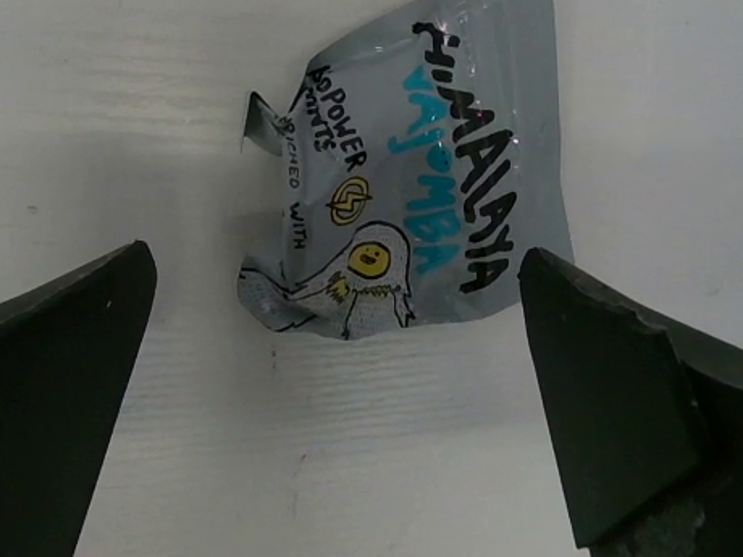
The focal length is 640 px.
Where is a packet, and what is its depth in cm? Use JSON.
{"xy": [417, 134], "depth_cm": 15.2}
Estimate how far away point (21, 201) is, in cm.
16.0
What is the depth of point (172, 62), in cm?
16.1
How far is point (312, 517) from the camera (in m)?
0.19
